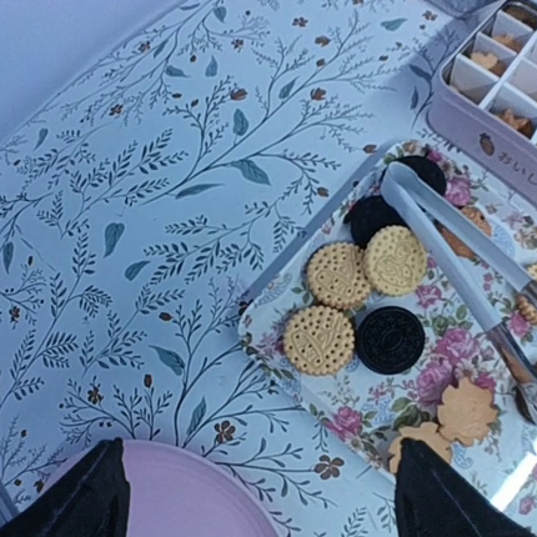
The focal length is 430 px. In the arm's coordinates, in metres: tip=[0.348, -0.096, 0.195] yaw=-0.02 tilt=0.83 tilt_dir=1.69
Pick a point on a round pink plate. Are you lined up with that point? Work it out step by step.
Round pink plate: at (190, 507)
Where the gripper would land, going straight down: (303, 428)
Offset right in the picture: about -0.078 m
Offset up in the picture: about -0.059 m
Picture right, in the arm's axes = (cos(yaw), sin(yaw)) = (cos(-0.02), sin(-0.02)) = (1.000, -0.020)
Picture up, in the arm's axes = (-sin(yaw), cos(yaw)) = (0.020, 1.000)
Move = offset right * picture right + offset up * picture up = -0.078 * (1.000, -0.020) + (-0.059) * (0.020, 1.000) = (-0.079, -0.057) m
Goal = tip + move = (0.348, -0.096) + (-0.079, -0.057) = (0.269, -0.153) m
Distance to move = sqrt((-0.079)^2 + (-0.057)^2) = 0.097 m
Lined up (within 0.02 m)? 0.097 >= 0.02, so no
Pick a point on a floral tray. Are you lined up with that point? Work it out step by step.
Floral tray: at (361, 405)
Where the gripper would land, going straight down: (303, 428)
Offset right in the picture: about 0.040 m
Offset up in the picture: about 0.015 m
Picture right, in the arm's axes = (cos(yaw), sin(yaw)) = (cos(-0.02), sin(-0.02)) = (1.000, -0.020)
Picture up, in the arm's axes = (-sin(yaw), cos(yaw)) = (0.020, 1.000)
Move = offset right * picture right + offset up * picture up = 0.040 * (1.000, -0.020) + 0.015 * (0.020, 1.000) = (0.040, 0.014) m
Goal = tip + move = (0.348, -0.096) + (0.040, 0.014) = (0.388, -0.082) m
Distance to move = sqrt(0.040^2 + 0.014^2) = 0.042 m
Lined up (within 0.02 m)? 0.042 >= 0.02, so no
